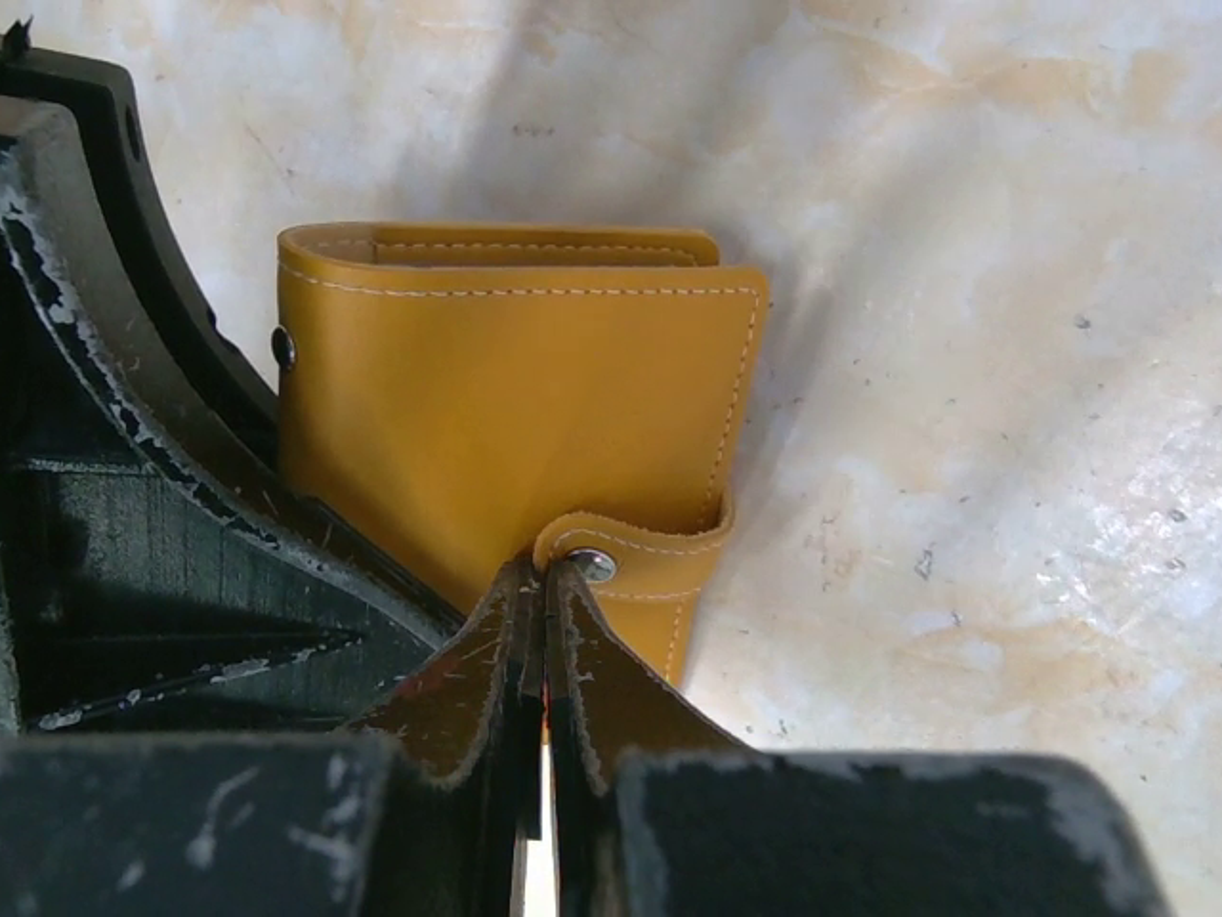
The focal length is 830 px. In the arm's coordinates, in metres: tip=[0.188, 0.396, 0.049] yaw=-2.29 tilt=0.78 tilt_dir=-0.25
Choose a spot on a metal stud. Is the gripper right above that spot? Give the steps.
Metal stud: at (594, 562)
Spot straight below the gripper: (608, 532)
Error right in the image: about 0.012 m
Error up in the image: about 0.005 m (as if seen from straight overhead; perspective puts the point's pixel below the landing spot)
Image right, in the arm's axes = (cos(yaw), sin(yaw)) = (cos(-2.29), sin(-2.29)) = (-0.659, -0.752)
Image up, in the arm's axes = (-sin(yaw), cos(yaw)) = (0.752, -0.659)
Move = error right * image right + error up * image up = 0.012 * (-0.659, -0.752) + 0.005 * (0.752, -0.659) = (-0.004, -0.012) m
Target = tip + move = (0.188, 0.396) + (-0.004, -0.012) = (0.184, 0.384) m
Distance to move = sqrt((-0.004)^2 + (-0.012)^2) = 0.013 m
Lined up (within 0.02 m)? 0.013 < 0.02, so yes
